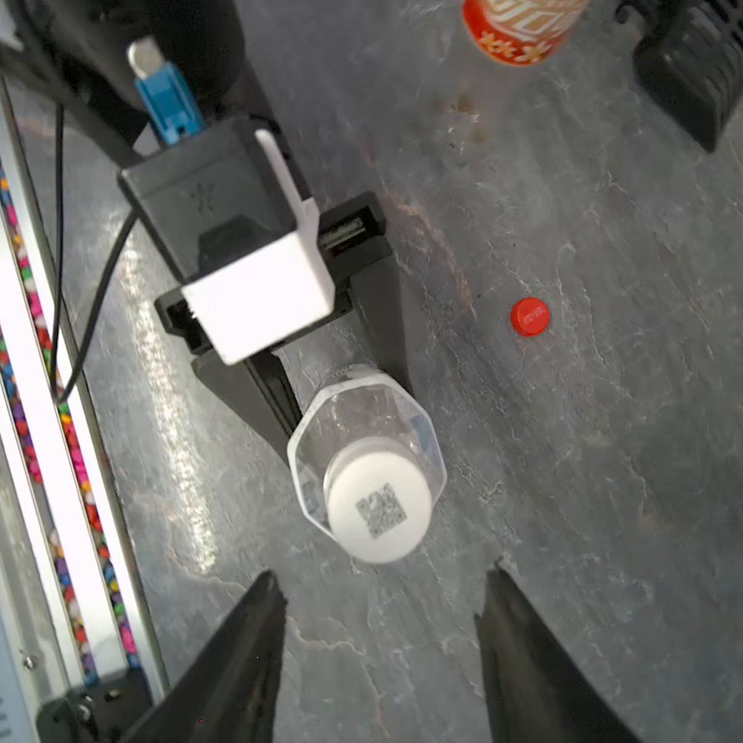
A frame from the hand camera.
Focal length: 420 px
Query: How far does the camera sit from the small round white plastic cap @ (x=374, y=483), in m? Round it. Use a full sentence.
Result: The z-distance from the camera to the small round white plastic cap @ (x=374, y=483) is 0.11 m.
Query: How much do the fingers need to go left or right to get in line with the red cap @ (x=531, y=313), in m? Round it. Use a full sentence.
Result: The TCP must translate sideways to align with the red cap @ (x=531, y=313), by 0.12 m right.
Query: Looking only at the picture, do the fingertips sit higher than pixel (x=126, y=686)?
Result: Yes.
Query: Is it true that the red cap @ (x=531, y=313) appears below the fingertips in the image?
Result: No.
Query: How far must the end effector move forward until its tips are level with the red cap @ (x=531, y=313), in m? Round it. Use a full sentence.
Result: Ignoring sideways offset, the red cap @ (x=531, y=313) is ahead of the fingertips along the gripper's pointing direction by 0.26 m.
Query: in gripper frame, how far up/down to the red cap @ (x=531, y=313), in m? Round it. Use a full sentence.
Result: The up/down offset of the red cap @ (x=531, y=313) from the tool axis, in the tool frame, is 0.03 m down.
